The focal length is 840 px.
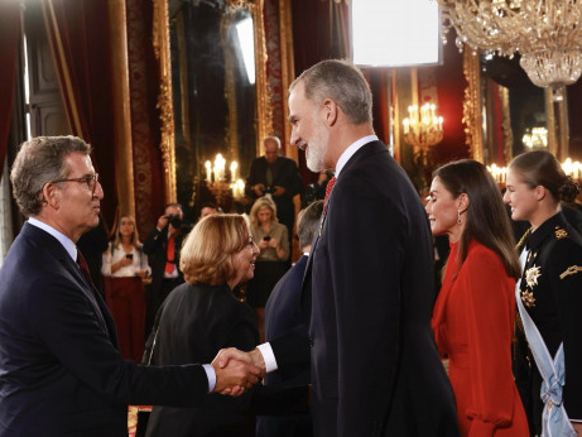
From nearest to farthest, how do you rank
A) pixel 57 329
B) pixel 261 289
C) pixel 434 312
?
pixel 57 329 → pixel 434 312 → pixel 261 289

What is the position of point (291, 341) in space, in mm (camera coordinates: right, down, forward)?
(0, 408, 2771)

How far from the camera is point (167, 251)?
7870 mm

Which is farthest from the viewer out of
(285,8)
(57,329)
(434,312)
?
(285,8)

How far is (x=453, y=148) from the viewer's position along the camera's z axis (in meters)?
12.2

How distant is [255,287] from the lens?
27.0 feet

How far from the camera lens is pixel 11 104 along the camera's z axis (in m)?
7.37

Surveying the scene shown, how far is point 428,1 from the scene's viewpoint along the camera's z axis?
11.0 meters

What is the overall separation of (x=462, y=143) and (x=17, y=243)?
1051 cm

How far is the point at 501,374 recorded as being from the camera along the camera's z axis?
2.46m

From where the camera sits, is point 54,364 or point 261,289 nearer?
point 54,364

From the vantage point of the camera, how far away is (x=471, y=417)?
2.49m

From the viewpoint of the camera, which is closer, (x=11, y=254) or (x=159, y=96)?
(x=11, y=254)

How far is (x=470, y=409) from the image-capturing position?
248cm

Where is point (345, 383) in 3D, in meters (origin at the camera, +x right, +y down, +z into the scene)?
(0.12, 0.37, 1.86)

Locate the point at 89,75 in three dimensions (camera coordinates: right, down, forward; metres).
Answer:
(-1.98, -1.40, 8.13)

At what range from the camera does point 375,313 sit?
73.3 inches

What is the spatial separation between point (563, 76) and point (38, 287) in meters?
6.63

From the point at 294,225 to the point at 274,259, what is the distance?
1.49 meters

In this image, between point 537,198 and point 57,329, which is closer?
point 57,329

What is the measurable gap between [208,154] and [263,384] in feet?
21.9

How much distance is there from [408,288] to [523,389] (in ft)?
4.52

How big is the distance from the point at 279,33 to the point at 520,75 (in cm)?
384
